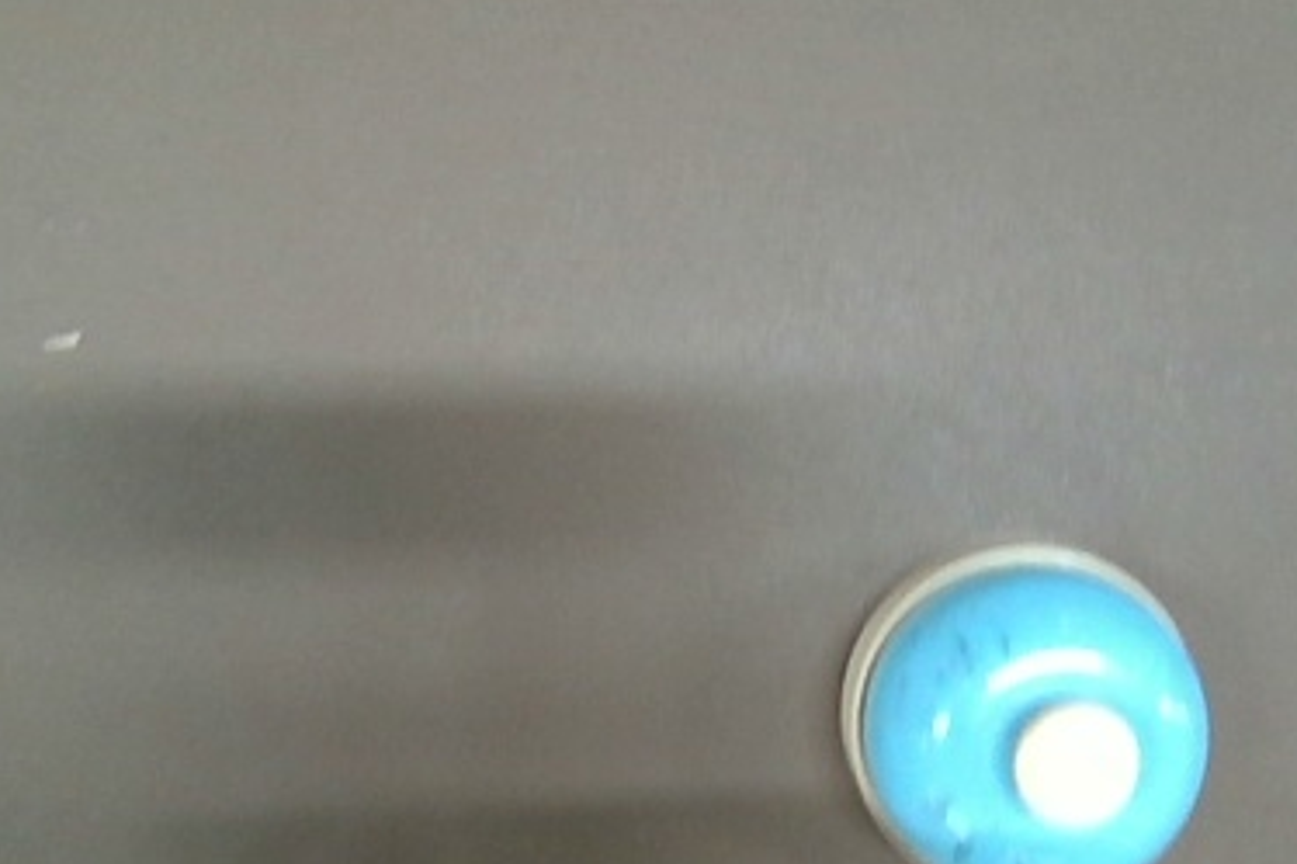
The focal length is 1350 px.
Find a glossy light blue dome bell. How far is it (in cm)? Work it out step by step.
Location: (1024, 692)
Edges: (861, 783), (1193, 672)
Span in pixels = sqrt((1193 - 861)**2 + (783 - 672)**2) = 350 px
True span ~ 5.9 cm
Distance = focal length * true span / span in pixels = 1350 * 5.9 / 350 = 22.8 cm
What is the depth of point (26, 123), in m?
0.242
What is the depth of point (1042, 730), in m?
0.213
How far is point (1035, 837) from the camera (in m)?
0.220
